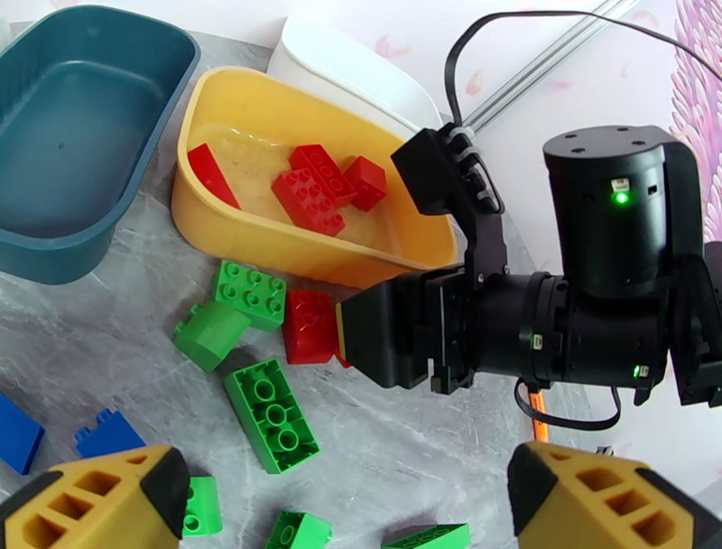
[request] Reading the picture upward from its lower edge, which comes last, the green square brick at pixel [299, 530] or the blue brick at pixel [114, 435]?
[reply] the blue brick
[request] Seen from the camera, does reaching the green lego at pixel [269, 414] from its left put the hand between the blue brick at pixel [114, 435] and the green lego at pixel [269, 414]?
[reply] yes
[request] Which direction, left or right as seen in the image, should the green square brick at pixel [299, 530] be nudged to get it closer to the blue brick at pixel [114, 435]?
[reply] left
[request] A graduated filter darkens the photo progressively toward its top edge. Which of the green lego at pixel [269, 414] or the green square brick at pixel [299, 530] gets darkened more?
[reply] the green lego
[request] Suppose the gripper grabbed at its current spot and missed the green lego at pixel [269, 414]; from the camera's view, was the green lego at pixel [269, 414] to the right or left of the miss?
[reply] left
